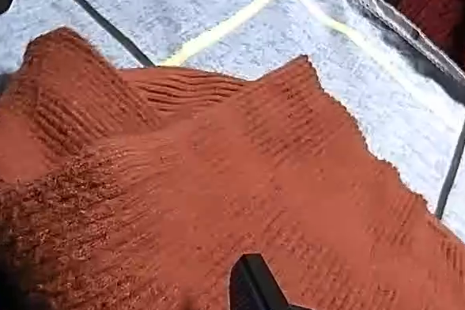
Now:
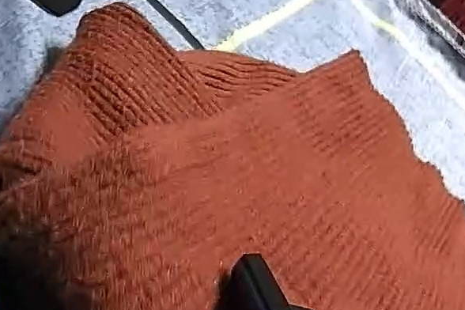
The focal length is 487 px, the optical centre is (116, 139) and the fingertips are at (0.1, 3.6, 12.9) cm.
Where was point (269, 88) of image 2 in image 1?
[217, 99]
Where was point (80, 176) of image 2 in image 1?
[43, 190]
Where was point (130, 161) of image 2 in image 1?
[92, 174]
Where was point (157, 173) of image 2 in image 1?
[119, 185]
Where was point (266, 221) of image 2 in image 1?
[217, 230]
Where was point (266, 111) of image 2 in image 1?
[215, 121]
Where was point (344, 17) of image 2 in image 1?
[296, 20]
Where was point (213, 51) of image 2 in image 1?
[160, 66]
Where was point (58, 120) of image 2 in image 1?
[7, 146]
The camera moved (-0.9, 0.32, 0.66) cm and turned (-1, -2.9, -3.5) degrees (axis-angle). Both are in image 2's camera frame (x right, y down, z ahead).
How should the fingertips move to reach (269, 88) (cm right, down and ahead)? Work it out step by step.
Match in image 1: (217, 99)
Lens distortion: too large to triangulate
Estimated depth ≈ 18.0 cm
Right of the camera ≈ 5.9 cm
Down from the camera ≈ -2.0 cm
From the fingertips = (right, down, depth) − fingertips = (5.9, -2.0, 18.0) − (0.1, 3.6, 12.9) = (5.8, -5.6, 5.1) cm
Between the fingers? no
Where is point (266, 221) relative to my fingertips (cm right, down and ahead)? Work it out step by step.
Match in image 1: (217, 230)
Lens distortion: too large to triangulate
Estimated depth ≈ 13.1 cm
Right of the camera ≈ 4.2 cm
Down from the camera ≈ 2.3 cm
From the fingertips = (right, down, depth) − fingertips = (4.2, 2.3, 13.1) − (0.1, 3.6, 12.9) = (4.1, -1.3, 0.2) cm
Between the fingers? maybe
